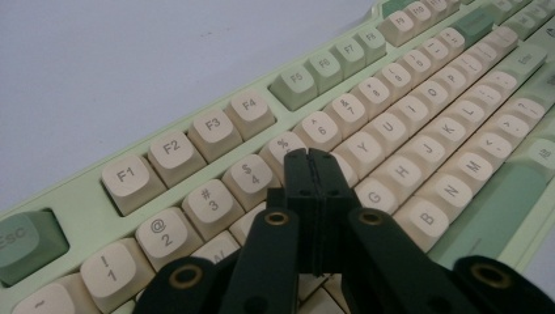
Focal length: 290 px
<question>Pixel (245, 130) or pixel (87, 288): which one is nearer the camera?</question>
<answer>pixel (87, 288)</answer>
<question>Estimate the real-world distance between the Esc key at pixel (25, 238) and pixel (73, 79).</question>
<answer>around 13.1 centimeters</answer>
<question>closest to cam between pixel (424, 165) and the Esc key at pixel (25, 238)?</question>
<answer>the Esc key at pixel (25, 238)</answer>
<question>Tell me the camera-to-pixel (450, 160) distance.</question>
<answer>around 13.2 centimeters</answer>
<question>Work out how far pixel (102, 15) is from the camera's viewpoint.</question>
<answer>around 22.2 centimeters</answer>
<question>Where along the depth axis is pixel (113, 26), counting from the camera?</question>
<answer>around 21.5 centimeters</answer>
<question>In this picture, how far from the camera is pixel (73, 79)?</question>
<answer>around 18.3 centimeters</answer>
